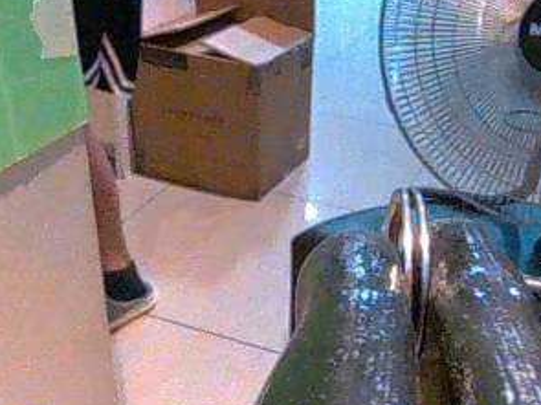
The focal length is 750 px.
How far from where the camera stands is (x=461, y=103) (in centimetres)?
87.5

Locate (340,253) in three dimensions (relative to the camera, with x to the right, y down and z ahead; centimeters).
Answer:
(0.9, 0.6, 8.8)

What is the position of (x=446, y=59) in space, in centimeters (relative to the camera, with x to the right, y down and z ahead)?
(20.8, -16.7, 85.4)

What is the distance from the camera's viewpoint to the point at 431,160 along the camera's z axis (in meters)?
0.922

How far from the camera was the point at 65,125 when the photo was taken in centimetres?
53.1

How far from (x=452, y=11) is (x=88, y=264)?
49.5 centimetres

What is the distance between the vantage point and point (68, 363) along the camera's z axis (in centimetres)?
62.4

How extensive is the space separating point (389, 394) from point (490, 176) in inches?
35.06

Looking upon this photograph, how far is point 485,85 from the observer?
0.851 meters

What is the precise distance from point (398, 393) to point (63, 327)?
579 millimetres

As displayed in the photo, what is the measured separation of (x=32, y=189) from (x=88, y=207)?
6.5 centimetres

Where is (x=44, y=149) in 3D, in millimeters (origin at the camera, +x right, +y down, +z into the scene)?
(-154, -36, 531)

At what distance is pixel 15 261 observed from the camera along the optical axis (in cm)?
54.5

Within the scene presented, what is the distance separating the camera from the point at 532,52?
2.579ft

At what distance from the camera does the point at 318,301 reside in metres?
0.079

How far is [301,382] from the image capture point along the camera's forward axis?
0.066 meters
